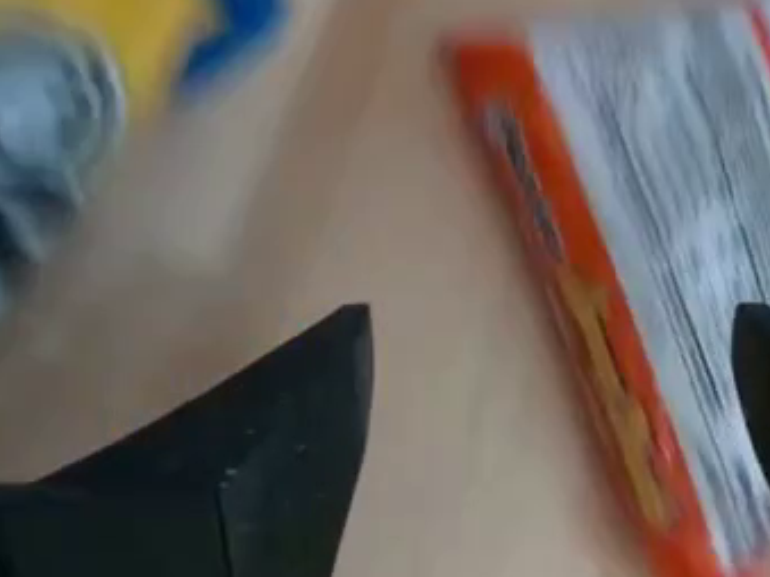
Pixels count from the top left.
| remaining end effector advance to the orange-red Maruchan packet located at <605, 107> | 7.0 centimetres |
| the yellow-and-blue plastic ramen packet located at <5, 5> up/down from approach axis (gripper frame) | Up by 4.8 centimetres |
| end effector centering move for the orange-red Maruchan packet located at <605, 107> | Right by 1.6 centimetres; up by 1.7 centimetres |
| the yellow-and-blue plastic ramen packet located at <5, 5> left/right of gripper | Left |
